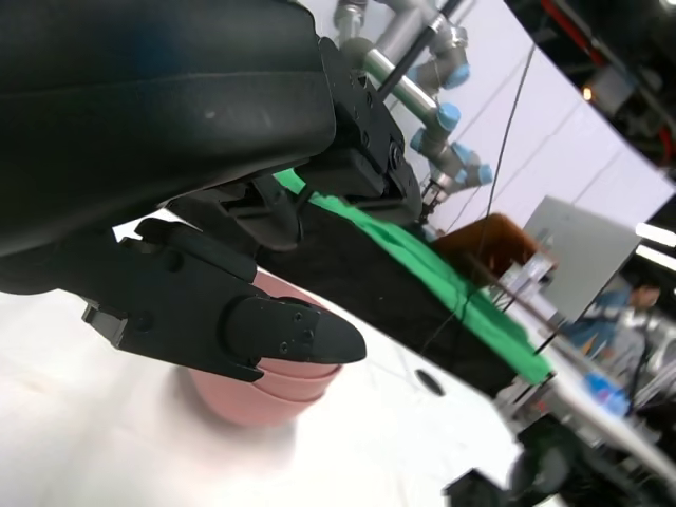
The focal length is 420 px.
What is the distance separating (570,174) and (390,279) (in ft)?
5.07

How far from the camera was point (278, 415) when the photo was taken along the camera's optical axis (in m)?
0.30

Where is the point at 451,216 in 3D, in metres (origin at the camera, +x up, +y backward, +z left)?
(0.169, -1.890, -0.487)

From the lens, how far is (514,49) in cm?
190.4

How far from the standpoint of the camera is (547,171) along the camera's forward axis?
2023mm

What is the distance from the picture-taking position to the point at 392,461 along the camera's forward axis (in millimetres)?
433

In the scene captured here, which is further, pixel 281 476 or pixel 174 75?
pixel 281 476

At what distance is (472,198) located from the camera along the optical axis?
188.0 centimetres

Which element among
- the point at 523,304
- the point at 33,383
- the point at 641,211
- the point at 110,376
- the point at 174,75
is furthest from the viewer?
the point at 641,211

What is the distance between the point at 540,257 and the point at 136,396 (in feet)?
3.27

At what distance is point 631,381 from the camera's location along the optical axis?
2327 mm

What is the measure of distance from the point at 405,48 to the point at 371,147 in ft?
5.66

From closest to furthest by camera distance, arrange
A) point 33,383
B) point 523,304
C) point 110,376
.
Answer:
point 33,383 → point 110,376 → point 523,304

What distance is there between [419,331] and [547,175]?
56.72 inches

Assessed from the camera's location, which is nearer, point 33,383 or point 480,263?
point 33,383

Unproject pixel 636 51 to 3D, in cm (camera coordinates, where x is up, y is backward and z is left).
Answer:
(164.9, -337.6, -238.5)

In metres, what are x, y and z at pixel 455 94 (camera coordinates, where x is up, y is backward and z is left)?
(0.730, -1.914, -0.515)

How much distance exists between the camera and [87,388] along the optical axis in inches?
10.70

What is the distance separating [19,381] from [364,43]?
133.4 cm

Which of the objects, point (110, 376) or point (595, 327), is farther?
point (595, 327)

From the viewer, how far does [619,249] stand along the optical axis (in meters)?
1.30

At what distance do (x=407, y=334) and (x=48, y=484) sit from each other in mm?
826

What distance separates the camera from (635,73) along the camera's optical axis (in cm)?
351.0
